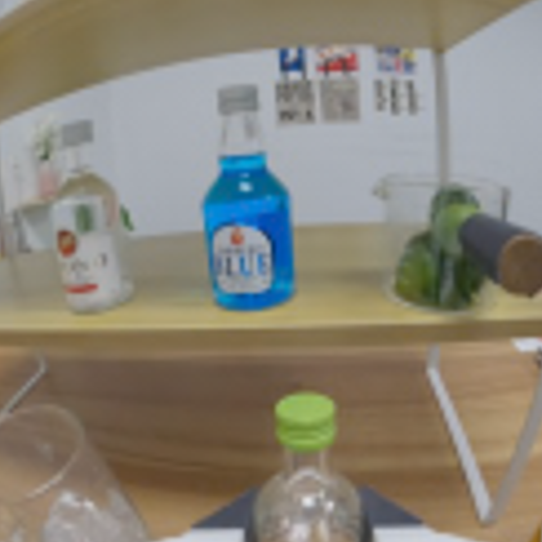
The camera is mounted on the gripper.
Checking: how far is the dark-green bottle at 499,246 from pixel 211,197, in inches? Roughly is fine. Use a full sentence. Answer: Measured point to point, the dark-green bottle at 499,246 and pixel 211,197 are 5 inches apart.
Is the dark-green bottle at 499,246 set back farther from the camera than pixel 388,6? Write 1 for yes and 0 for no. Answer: 0
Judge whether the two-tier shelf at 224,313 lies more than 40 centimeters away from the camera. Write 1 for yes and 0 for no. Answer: 0
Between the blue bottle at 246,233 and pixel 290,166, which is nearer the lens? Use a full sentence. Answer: For pixel 290,166 versus the blue bottle at 246,233, closer to the camera is the blue bottle at 246,233.
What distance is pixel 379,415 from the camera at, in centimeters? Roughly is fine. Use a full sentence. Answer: Pixel 379,415 appears at a camera distance of 32 centimeters.
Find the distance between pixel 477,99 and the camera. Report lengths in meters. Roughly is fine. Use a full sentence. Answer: Pixel 477,99 has a depth from the camera of 1.68 meters.
